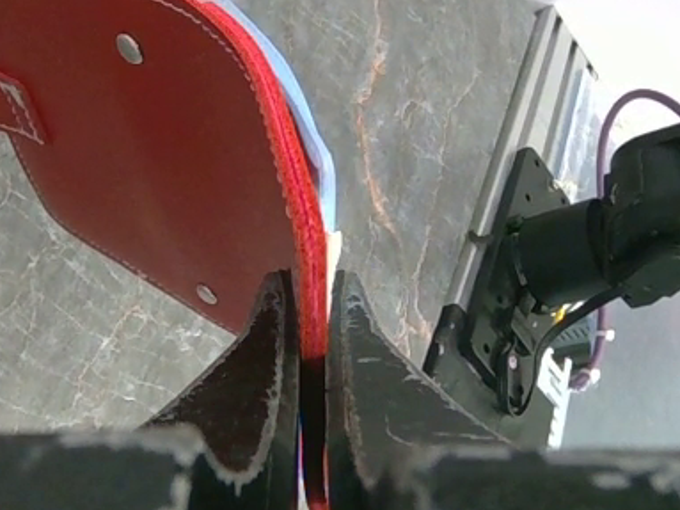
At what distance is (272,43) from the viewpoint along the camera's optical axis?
1.309ft

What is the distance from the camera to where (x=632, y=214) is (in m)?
0.435

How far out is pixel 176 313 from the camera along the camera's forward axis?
0.316 m

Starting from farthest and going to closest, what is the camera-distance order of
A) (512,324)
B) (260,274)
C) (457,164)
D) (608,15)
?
(608,15) > (457,164) > (512,324) > (260,274)

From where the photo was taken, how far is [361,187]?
1.403 feet

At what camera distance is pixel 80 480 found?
33 millimetres

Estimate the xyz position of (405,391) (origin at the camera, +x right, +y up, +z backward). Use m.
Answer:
(0.008, -0.016, -0.091)

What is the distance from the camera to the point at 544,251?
0.491 metres

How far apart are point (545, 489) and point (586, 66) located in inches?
30.12

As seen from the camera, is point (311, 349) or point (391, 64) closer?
point (311, 349)

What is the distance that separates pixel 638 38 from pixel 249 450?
732 mm

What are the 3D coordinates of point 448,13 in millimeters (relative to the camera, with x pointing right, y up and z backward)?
(80, 179, -558)

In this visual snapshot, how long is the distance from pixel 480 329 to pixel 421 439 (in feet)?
1.298

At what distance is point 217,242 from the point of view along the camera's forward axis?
0.537 feet

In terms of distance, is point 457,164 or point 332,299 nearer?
point 332,299

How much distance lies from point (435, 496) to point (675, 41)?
29.97 inches

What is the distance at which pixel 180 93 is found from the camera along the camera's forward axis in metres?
0.140

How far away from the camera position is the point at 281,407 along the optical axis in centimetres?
8.7

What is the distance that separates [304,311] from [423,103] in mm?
402

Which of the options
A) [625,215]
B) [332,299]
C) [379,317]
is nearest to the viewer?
[332,299]

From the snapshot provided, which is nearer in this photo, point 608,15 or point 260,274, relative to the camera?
point 260,274

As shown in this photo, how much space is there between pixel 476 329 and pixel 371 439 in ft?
1.295

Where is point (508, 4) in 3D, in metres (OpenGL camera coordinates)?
(0.144, 0.214, -0.642)
